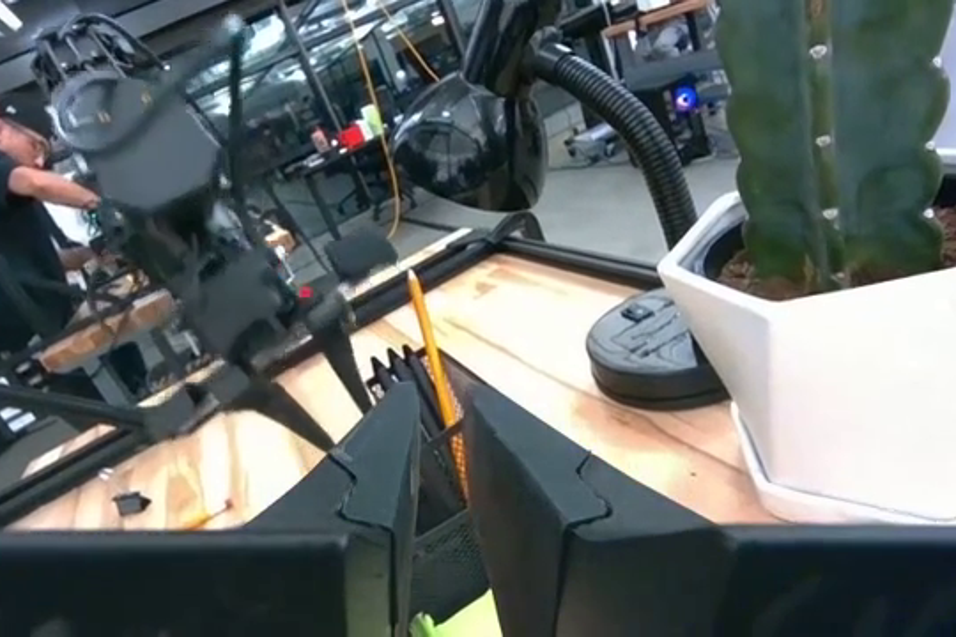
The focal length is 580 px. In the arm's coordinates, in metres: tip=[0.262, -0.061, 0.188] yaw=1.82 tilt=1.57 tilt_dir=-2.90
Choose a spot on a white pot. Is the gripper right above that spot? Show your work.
White pot: pixel (836, 361)
Going straight down, the gripper lands: below the image
Gap right in the image ≈ 0.122 m
Gap up in the image ≈ 0.096 m
Image right, in the arm's axes = (cos(yaw), sin(yaw)) = (cos(1.82), sin(1.82)) = (-0.247, 0.969)
Image up, in the arm's axes = (-sin(yaw), cos(yaw)) = (-0.969, -0.247)
Move = gap right · image right + gap up · image up = 0.122 · (-0.247, 0.969) + 0.096 · (-0.969, -0.247) = (-0.123, 0.095) m
Goal = tip + move = (0.262, -0.061) + (-0.123, 0.095) = (0.139, 0.034) m
Length of the move = √((-0.123)² + 0.095²) = 0.155 m
Lined up (within 0.02 m)? 0.155 ≥ 0.02, so no
